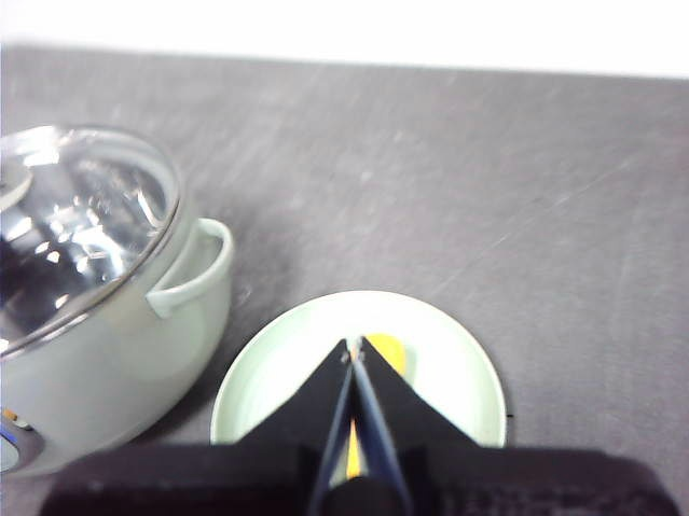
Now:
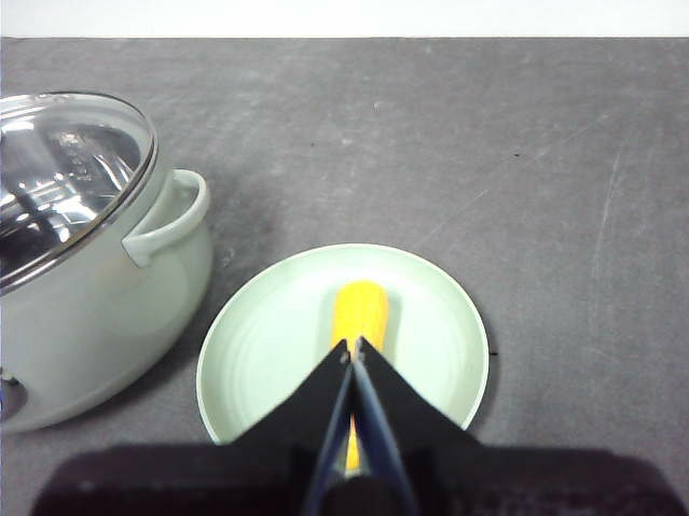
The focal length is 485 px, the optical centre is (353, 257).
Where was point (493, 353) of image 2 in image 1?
[509, 415]
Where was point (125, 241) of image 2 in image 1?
[150, 296]
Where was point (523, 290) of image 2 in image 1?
[540, 347]
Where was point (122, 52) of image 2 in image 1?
[145, 66]
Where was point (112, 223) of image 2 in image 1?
[139, 277]
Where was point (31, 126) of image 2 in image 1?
[56, 160]
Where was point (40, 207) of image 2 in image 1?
[59, 238]
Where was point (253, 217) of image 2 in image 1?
[271, 251]
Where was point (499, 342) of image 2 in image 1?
[515, 403]
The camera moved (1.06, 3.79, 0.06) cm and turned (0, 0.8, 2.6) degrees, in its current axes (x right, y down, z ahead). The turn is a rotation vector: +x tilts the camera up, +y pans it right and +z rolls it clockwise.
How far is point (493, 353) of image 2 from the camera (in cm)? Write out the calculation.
Same point in image 1: (509, 415)
Lens distortion: small
Without the rotation = (509, 415) rotated by (0, -0.8, -2.6) degrees = (509, 407)
Shift in y = 407 - 353 = 54 px
Pixels from centre = 407 - 257 = 150 px
Depth = (focal length * move down - pixels from centre * move ahead) / shift = (485 * 3.79 - 150 * 0.06) / 54 = (1838.15 - 9) / 54 = 1829.15 / 54 = 33.9 cm
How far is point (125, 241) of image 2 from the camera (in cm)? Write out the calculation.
Same point in image 1: (150, 296)
Lens distortion: small
Without the rotation = (150, 296) rotated by (0, -0.8, -2.6) degrees = (144, 306)
Shift in y = 306 - 241 = 65 px
Pixels from centre = 306 - 257 = 49 px
Depth = (focal length * move down - pixels from centre * move ahead) / shift = (485 * 3.79 - 49 * 0.06) / 65 = (1838.15 - 2.94) / 65 = 1835.21 / 65 = 28.2 cm
